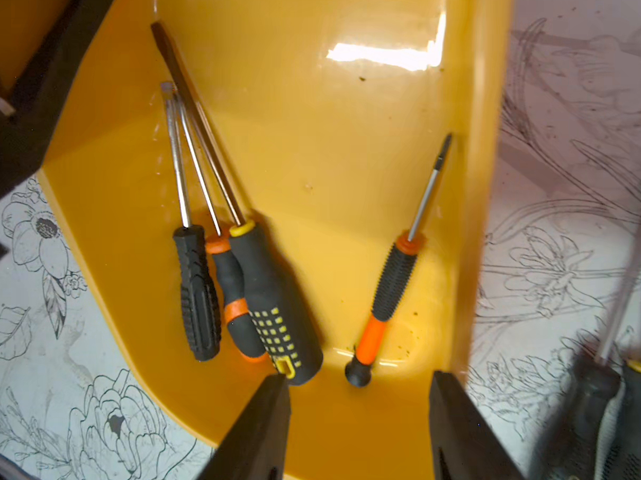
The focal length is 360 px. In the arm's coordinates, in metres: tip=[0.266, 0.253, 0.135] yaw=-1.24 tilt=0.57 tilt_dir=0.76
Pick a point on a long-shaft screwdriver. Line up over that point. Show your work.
Long-shaft screwdriver: at (562, 469)
Going straight down, the gripper lands at: (407, 305)
Offset right in the image ≈ 0.074 m
Offset up in the image ≈ -0.071 m
Image right, in the arm's axes = (cos(yaw), sin(yaw)) = (cos(-1.24), sin(-1.24)) = (0.325, -0.946)
Image up, in the arm's axes = (-sin(yaw), cos(yaw)) = (0.946, 0.325)
Move = offset right × image right + offset up × image up = 0.074 × (0.325, -0.946) + (-0.071) × (0.946, 0.325) = (-0.043, -0.093) m
New position = tip + move = (0.266, 0.253) + (-0.043, -0.093) = (0.223, 0.160) m
Distance to move = √((-0.043)² + (-0.093)²) = 0.102 m
Lined up before moving (within 0.02 m)? 0.102 ≥ 0.02, so no
